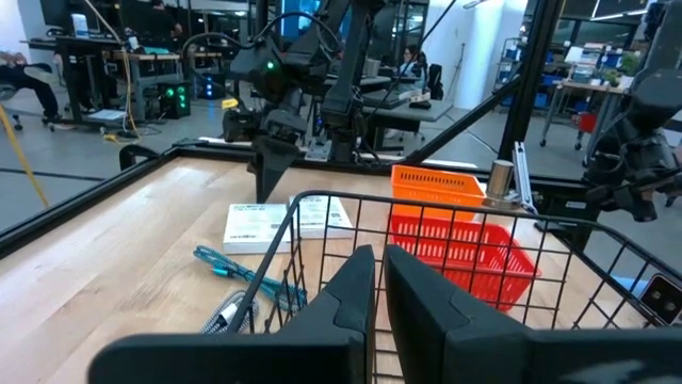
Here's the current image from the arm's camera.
Query: What's the depth to pixel (457, 21)?
Result: 4.01 meters
Query: How much distance separates the camera from pixel (2, 190)?
Result: 2.27 meters
Query: Check: pixel (87, 57) nearer than 1 meter to camera? Return a boolean.
Result: False
